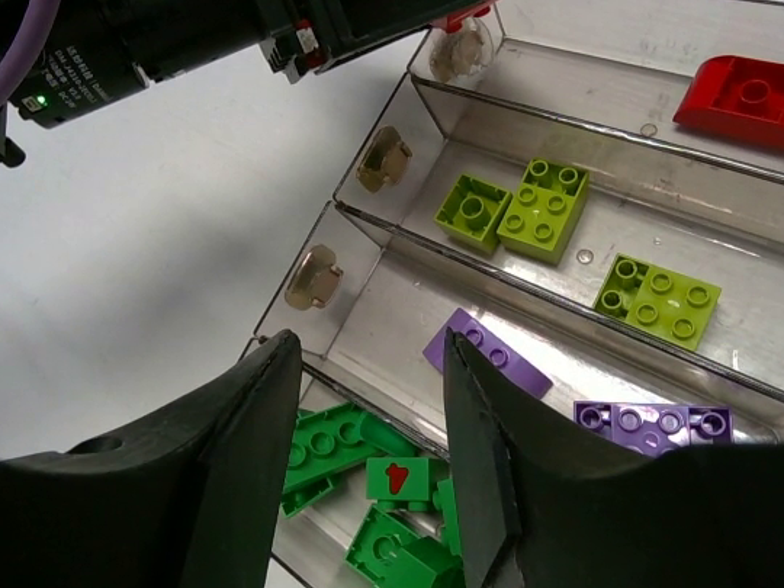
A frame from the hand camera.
Trimming the image from the top edge downward, which of the purple lego @ 648,429 or the green lego @ 664,302 stays visible longer? the purple lego
Which side of the gripper, left or right, faces toward the green lego @ 664,302 in the camera image? right
If the green lego @ 664,302 were dragged vertically to the bottom of the photo, would the bottom-left quarter contain it? no
